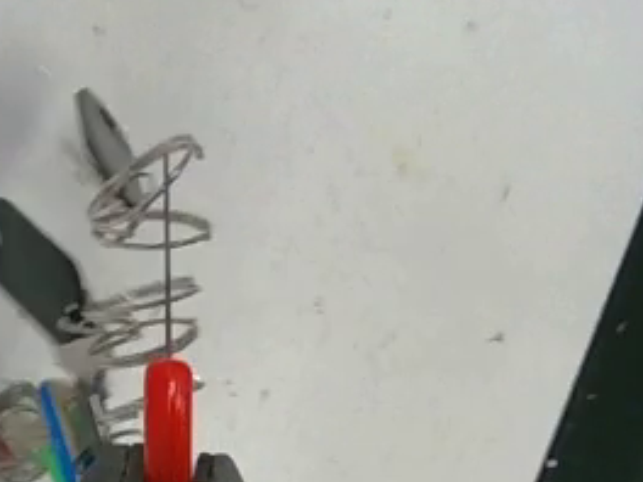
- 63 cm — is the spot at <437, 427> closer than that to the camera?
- Yes.
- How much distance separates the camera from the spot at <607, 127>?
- Its depth is about 40.0 cm.
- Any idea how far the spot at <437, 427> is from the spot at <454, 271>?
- 5.4 cm
